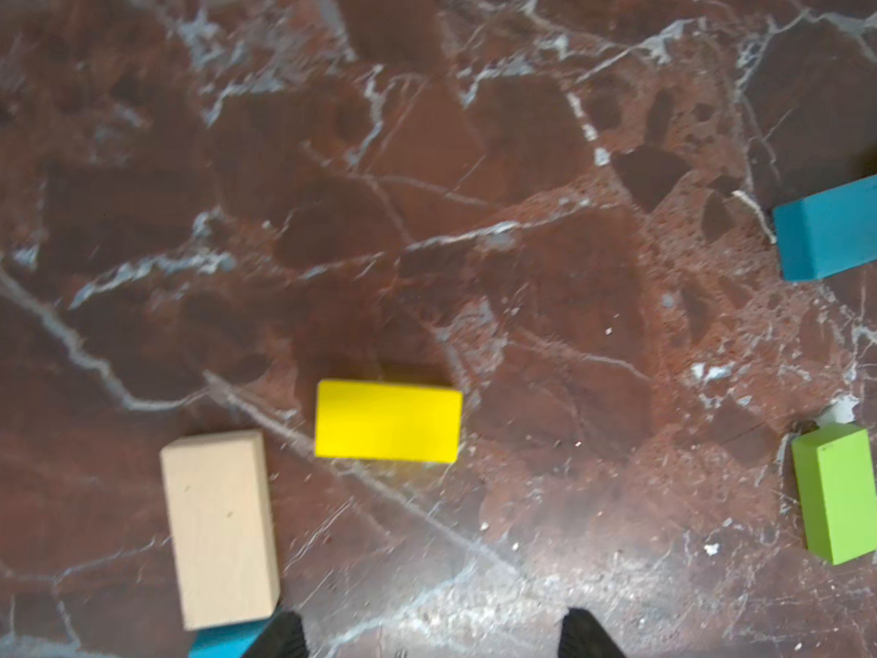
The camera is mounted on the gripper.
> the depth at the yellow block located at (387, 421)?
About 15.7 centimetres
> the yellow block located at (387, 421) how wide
About 2.5 centimetres
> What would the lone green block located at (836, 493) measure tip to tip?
About 5.4 centimetres
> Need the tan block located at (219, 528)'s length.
About 6.2 centimetres
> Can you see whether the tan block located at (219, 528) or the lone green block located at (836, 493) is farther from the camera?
The lone green block
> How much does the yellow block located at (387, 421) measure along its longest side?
About 5.0 centimetres
